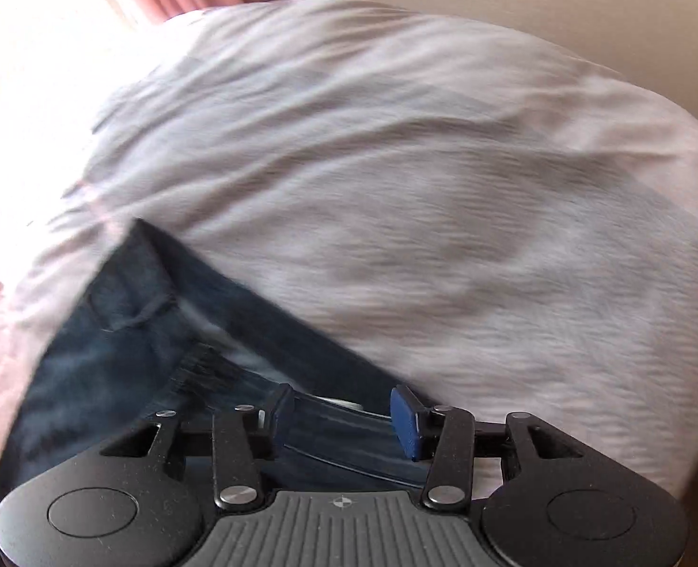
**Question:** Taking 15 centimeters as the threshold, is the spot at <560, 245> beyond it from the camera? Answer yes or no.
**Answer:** yes

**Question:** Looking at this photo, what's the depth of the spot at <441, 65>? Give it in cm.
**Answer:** Close to 31.7 centimeters.

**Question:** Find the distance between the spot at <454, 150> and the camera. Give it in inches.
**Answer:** Approximately 10.3 inches.

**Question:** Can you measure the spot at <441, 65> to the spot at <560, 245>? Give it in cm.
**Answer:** Around 23.7 centimeters.

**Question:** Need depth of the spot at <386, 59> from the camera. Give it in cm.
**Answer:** Around 35.3 centimeters.

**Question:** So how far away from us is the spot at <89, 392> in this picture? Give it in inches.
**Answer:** Around 11.0 inches.

